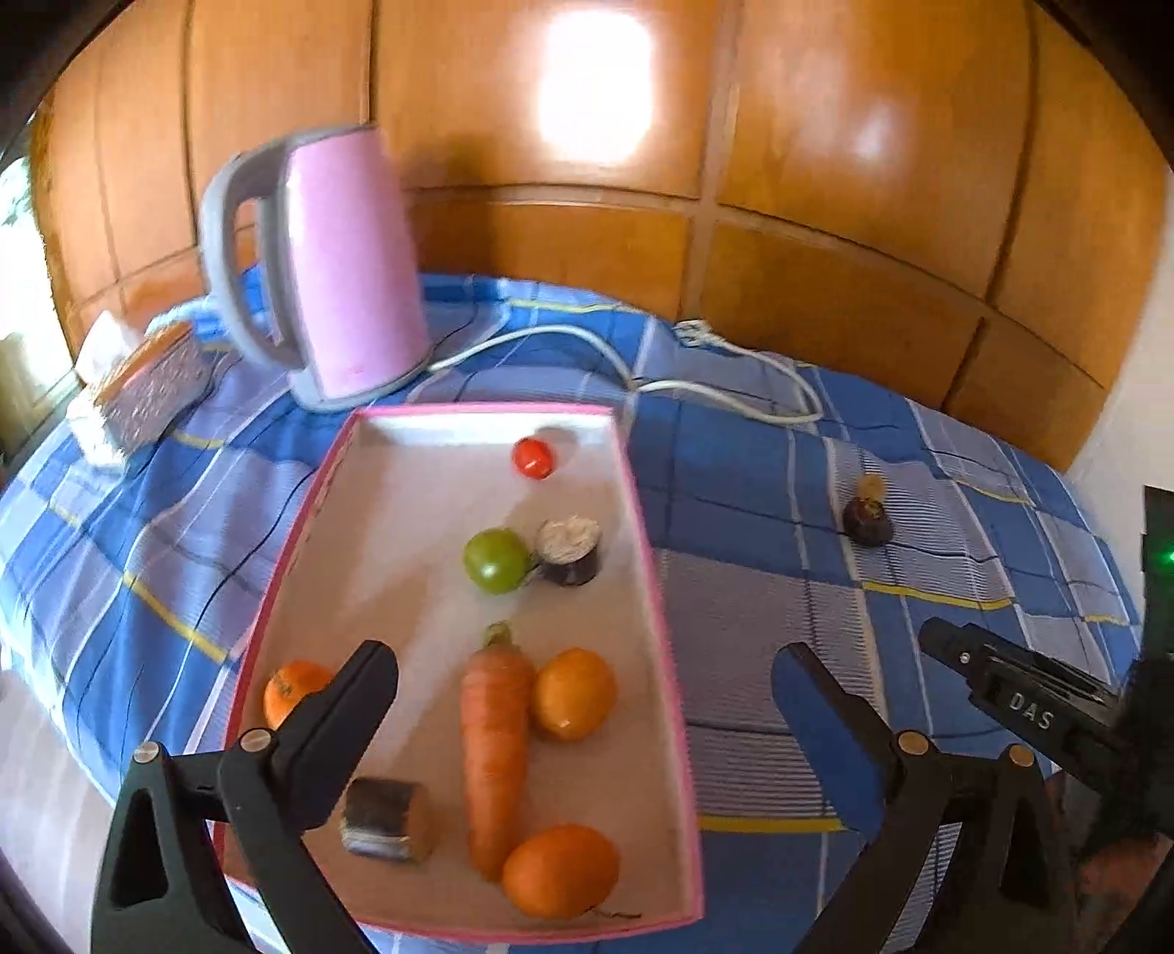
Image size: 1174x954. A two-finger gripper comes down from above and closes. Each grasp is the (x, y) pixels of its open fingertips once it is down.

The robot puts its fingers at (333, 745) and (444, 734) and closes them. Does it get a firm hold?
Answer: No

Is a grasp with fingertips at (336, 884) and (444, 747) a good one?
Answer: Yes

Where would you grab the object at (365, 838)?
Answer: [[340, 813], [457, 831]]

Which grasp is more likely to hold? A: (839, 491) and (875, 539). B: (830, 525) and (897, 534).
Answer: B

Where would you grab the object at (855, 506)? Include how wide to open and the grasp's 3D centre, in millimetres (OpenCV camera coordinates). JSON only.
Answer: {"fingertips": [[831, 503], [898, 555]], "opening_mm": 66, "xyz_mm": [208, 13, 287]}

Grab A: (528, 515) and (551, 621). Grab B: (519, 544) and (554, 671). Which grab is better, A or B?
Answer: A

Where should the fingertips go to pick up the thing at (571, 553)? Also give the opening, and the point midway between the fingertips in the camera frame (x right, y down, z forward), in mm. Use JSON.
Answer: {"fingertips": [[449, 580], [612, 554]], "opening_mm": 87, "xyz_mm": [-27, 29, 233]}

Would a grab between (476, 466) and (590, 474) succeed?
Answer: Yes

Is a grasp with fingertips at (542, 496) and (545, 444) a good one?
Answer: Yes

